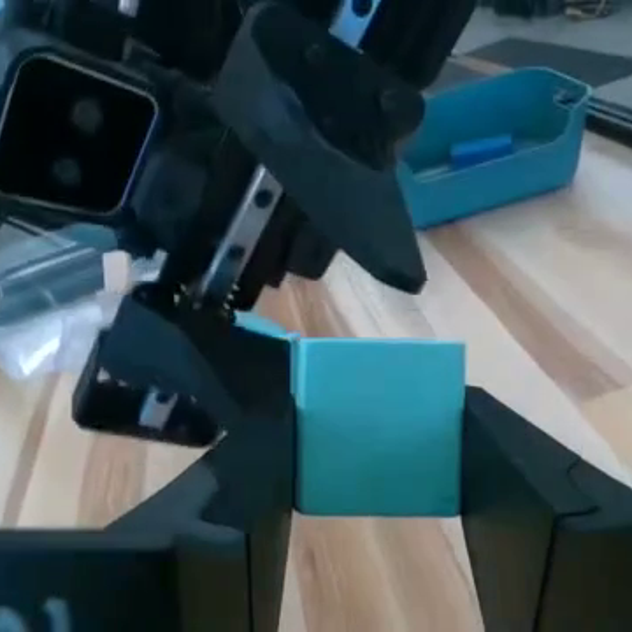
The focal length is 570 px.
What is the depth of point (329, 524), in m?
0.308
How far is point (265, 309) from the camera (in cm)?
50.7
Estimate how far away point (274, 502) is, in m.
0.076
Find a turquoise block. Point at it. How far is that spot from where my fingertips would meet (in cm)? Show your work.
Where the fingertips would meet: pixel (364, 418), depth ≈ 10.9 cm
Turquoise block: pixel (376, 387), depth ≈ 9.8 cm
Forward = object depth - fingertip depth = 9.8 - 10.9 = -1.1 cm
Right of the fingertips ≈ 0.1 cm
Down from the fingertips ≈ -0.7 cm
Distance = √(forward² + right² + down²) = √((-1.1)² + 0.1² + (-0.7)²) = 1.3 cm
